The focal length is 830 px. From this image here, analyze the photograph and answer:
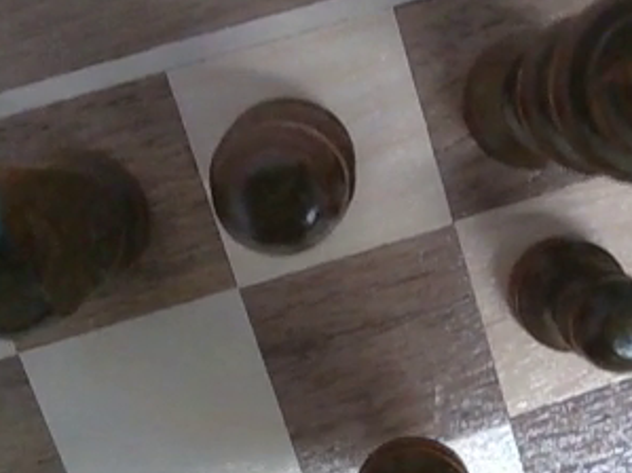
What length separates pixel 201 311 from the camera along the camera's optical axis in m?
0.114

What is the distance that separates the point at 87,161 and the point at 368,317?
0.137 feet

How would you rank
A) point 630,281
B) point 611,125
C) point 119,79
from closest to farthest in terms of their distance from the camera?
point 611,125
point 630,281
point 119,79

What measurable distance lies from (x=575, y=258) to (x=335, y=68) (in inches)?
1.57

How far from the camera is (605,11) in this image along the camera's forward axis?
0.065 meters

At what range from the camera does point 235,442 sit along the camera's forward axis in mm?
116

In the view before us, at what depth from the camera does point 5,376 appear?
0.377ft

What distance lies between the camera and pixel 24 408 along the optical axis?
11.6cm

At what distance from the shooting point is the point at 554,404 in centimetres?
11.6

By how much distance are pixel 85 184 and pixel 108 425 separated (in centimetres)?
4.0

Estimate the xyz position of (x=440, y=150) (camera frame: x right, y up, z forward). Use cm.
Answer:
(1.7, 1.1, 11.1)

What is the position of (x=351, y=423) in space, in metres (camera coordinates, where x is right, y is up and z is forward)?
(0.005, -0.026, 0.116)

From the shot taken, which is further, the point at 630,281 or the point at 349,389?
the point at 349,389

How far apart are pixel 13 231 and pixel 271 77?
45 millimetres

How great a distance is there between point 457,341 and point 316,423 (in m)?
0.023

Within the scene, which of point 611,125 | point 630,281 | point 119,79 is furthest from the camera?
point 119,79

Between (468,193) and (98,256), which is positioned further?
(468,193)

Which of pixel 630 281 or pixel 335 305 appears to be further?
pixel 335 305

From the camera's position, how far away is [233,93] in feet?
0.362

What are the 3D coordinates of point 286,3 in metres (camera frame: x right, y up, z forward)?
(-0.004, 0.030, 0.109)

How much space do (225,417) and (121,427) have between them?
0.046ft

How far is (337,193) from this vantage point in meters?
0.074

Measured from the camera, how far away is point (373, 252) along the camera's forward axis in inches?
4.45
